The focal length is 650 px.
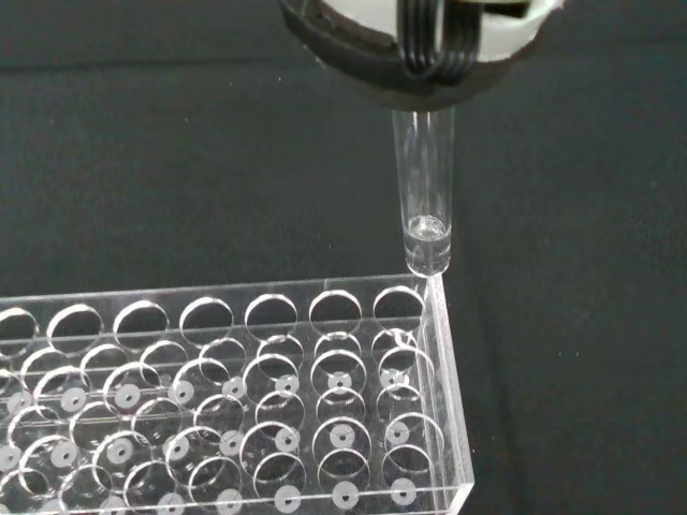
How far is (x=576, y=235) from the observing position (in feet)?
1.146

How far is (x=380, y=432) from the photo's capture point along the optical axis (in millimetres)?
287

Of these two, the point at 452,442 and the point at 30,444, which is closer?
the point at 452,442

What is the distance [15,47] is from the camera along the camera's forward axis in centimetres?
43.2

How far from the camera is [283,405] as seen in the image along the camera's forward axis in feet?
0.957

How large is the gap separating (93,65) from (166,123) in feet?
0.242

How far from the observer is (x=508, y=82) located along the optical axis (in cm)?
41.2

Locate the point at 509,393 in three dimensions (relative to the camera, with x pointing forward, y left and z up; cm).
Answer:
(30.3, -7.5, -6.2)

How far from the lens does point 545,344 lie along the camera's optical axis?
0.315 meters

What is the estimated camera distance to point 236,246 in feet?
1.138

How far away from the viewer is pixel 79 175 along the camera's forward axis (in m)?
0.374

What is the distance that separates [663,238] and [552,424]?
0.125 metres

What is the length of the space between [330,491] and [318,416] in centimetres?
3.2

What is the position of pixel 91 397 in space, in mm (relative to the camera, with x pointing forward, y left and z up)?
(297, 114, -63)

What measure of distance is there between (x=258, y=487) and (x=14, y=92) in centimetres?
29.3

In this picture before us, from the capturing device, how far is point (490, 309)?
0.326 meters

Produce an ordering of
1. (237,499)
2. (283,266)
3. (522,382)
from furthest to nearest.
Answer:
(283,266)
(522,382)
(237,499)

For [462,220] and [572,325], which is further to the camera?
[462,220]

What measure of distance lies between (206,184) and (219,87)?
7.7 cm

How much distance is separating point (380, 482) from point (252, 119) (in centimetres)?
22.6

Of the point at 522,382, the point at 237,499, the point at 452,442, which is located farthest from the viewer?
the point at 522,382

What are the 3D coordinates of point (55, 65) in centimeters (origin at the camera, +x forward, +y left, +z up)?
(42.3, 18.6, 12.3)

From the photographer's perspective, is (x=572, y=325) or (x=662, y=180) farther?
(x=662, y=180)
